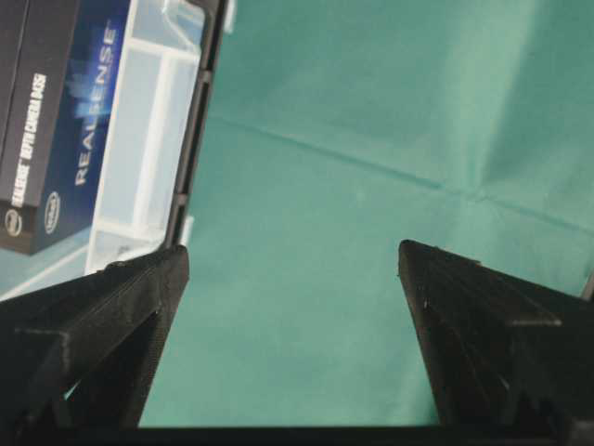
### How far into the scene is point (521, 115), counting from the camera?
14.8 inches.

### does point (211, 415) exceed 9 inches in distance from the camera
Yep.

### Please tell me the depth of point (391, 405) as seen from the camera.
16.5 inches.

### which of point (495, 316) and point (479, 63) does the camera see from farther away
Point (479, 63).

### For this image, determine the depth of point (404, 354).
16.2 inches.

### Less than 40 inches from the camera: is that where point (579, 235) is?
Yep.

